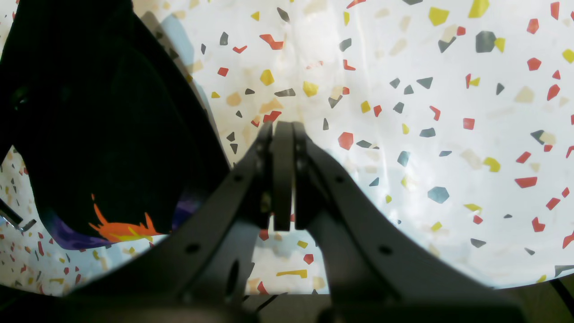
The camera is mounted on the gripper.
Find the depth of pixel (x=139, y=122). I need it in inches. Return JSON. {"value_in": 8.9}
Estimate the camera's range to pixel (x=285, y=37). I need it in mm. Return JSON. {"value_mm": 191}
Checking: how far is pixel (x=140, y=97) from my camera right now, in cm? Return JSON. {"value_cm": 22.2}
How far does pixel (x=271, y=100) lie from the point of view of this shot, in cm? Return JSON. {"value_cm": 20.4}
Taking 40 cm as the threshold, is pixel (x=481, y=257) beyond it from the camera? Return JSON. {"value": false}
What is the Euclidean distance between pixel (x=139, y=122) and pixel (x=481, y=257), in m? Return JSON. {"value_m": 0.313}
